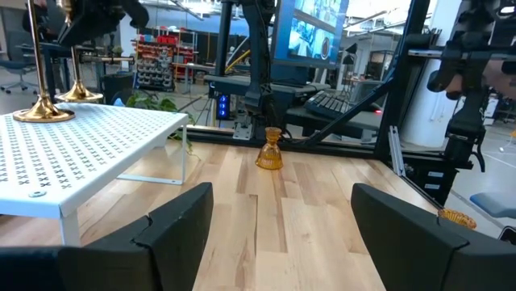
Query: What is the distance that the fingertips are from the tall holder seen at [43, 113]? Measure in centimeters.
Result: Straight-line range from the fingertips to the tall holder seen at [43, 113]: 44.0 cm.
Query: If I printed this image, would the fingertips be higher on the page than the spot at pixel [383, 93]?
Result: No.
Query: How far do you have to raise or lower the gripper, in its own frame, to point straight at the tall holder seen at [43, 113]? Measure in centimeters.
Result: In the tool frame, the vertical correction needed to align with the tall holder seen at [43, 113] is 2.8 cm down.
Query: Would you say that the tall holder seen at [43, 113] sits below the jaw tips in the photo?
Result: No.
